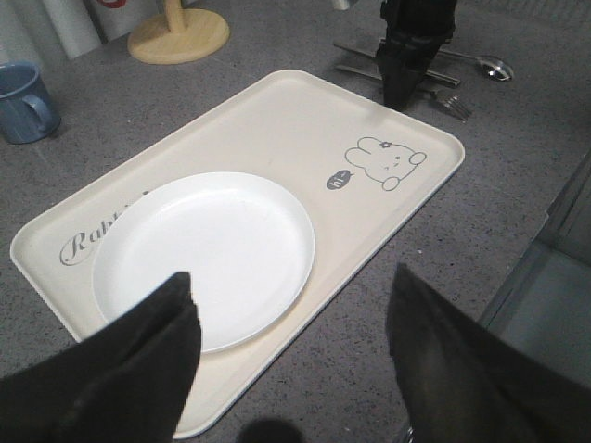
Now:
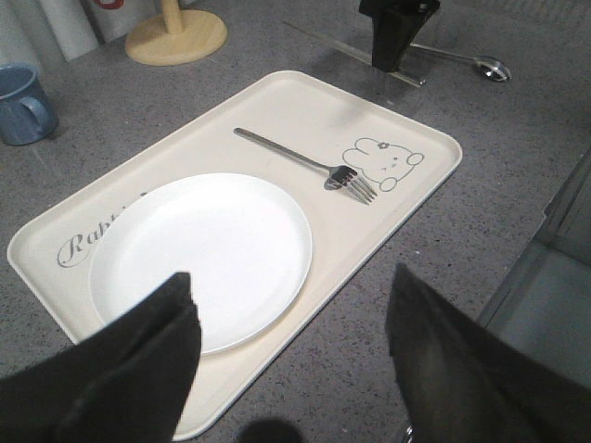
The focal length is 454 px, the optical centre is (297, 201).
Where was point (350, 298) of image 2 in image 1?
[352, 297]
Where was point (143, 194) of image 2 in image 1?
[145, 192]
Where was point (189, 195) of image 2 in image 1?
[192, 193]
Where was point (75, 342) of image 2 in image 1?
[78, 340]
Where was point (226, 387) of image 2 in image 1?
[229, 386]
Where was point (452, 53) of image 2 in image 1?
[454, 52]
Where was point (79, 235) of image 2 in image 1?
[81, 234]
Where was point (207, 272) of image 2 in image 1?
[209, 271]
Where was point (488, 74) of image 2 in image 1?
[491, 73]
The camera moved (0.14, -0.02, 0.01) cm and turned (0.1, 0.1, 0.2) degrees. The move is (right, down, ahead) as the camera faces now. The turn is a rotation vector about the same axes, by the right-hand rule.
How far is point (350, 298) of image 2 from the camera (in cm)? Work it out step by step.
Same point in image 1: (352, 297)
Lens distortion: small
With the camera's turn undone = (352, 297) rotated by (-0.1, -0.1, -0.2) degrees = (352, 298)
Shift in x = 352 - 350 = 2 px, too small to triangulate
Estimated depth ≈ 35.8 cm
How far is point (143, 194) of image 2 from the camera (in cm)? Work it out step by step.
Same point in image 1: (145, 192)
Lens distortion: small
With the camera's turn undone = (145, 192) rotated by (-0.1, -0.1, -0.2) degrees = (144, 193)
Shift in x = 144 - 143 = 1 px, too small to triangulate
Estimated depth ≈ 46.4 cm
